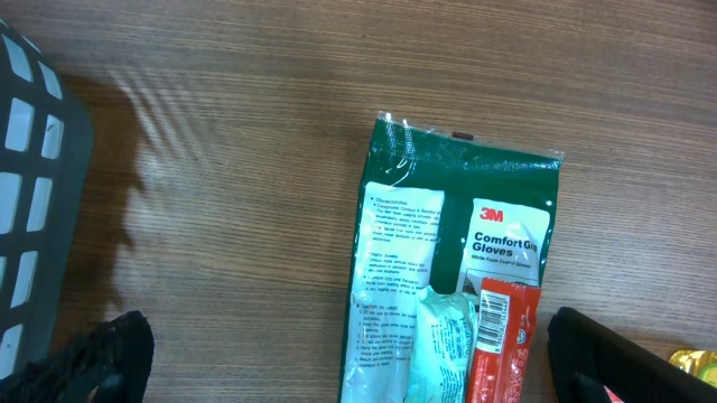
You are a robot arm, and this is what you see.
- What is the distance between the camera and the point at x=461, y=160?
A) 117 millimeters
B) 475 millimeters
C) 235 millimeters
D) 58 millimeters
- C
- From the camera, how far is the point at x=512, y=134?
A) 439 millimeters
B) 262 millimeters
- B
- Which one is closer to the lens, the point at x=215, y=315 or the point at x=557, y=45, in this image?
A) the point at x=557, y=45
B) the point at x=215, y=315
- B
- Range to the point at x=139, y=65?
A) 234 millimeters
B) 134 millimeters
- A
- So how far away from us is the point at x=54, y=61 in this picture?
A) 228 millimeters
B) 119 millimeters
- A
